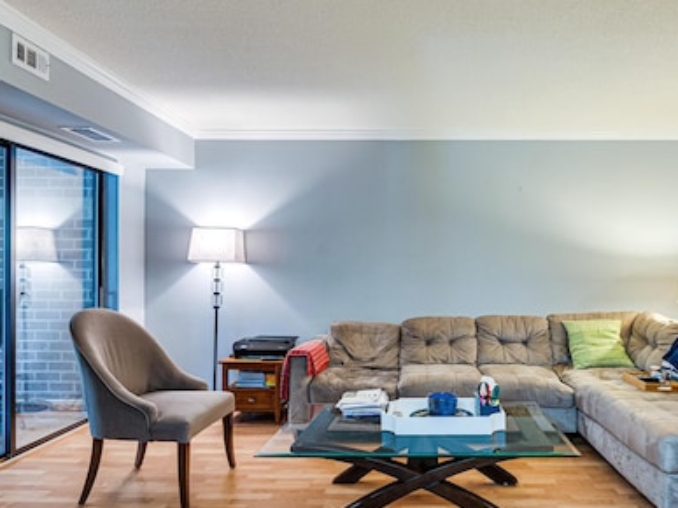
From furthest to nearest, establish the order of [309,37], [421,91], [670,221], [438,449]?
[670,221] > [421,91] > [309,37] > [438,449]

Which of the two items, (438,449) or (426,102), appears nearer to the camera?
(438,449)

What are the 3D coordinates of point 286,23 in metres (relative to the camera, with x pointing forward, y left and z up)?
(2.97, 0.25, 1.13)

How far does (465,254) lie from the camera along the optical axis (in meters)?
5.02

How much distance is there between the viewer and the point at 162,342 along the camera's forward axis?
17.5ft

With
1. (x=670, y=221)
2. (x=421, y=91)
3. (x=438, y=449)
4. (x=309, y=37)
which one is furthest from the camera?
(x=670, y=221)

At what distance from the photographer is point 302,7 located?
9.15ft

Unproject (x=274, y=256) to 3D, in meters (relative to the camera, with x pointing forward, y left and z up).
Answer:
(5.22, 0.55, -0.03)

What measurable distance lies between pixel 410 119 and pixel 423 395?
7.27 feet

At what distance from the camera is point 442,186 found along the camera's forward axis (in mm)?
5060

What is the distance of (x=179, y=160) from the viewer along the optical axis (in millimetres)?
5010

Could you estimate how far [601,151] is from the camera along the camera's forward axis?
4.89 metres

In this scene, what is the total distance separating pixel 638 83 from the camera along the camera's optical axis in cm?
358

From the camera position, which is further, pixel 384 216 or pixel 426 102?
pixel 384 216

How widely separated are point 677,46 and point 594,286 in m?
2.38

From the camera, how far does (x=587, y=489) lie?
299cm

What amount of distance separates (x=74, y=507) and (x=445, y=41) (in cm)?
307

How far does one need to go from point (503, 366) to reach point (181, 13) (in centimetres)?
314

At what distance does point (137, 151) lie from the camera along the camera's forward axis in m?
4.63

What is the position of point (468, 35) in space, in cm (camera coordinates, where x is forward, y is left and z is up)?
(298, -68, 112)

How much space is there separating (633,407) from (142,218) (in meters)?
4.24

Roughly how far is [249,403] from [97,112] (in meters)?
2.32

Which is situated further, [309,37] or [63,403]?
[63,403]
